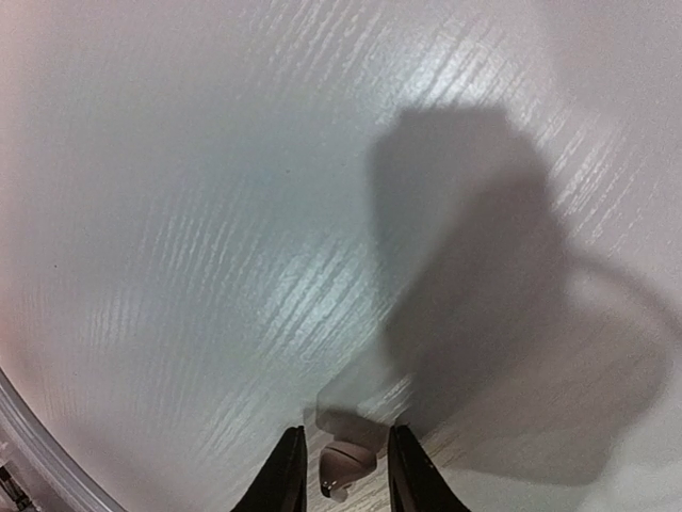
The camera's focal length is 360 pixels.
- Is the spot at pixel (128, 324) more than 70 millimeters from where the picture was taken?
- Yes
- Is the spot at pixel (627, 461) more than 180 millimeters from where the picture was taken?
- No
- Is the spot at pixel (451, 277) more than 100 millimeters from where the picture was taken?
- No
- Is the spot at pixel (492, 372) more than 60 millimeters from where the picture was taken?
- Yes
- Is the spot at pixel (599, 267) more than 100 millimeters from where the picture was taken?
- No
